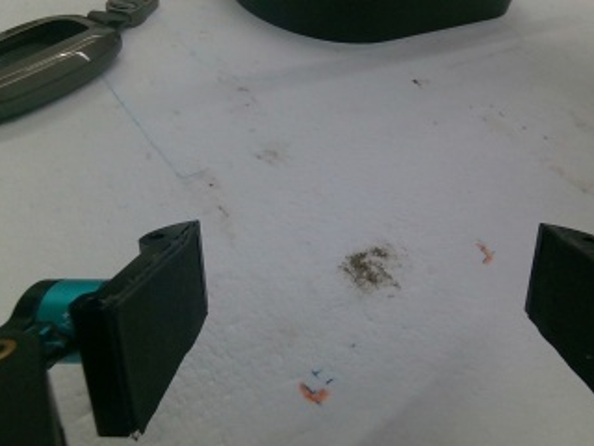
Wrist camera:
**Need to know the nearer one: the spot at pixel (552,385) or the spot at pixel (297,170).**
spot at pixel (552,385)

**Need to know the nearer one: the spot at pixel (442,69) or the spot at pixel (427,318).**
spot at pixel (427,318)

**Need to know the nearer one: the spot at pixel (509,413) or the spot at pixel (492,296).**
spot at pixel (509,413)

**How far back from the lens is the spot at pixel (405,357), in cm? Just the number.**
13.8

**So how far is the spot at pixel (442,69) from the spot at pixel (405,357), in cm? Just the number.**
22.3

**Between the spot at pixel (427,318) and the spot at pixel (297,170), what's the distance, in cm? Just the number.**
8.9

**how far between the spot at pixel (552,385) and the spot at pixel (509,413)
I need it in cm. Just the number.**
2.3

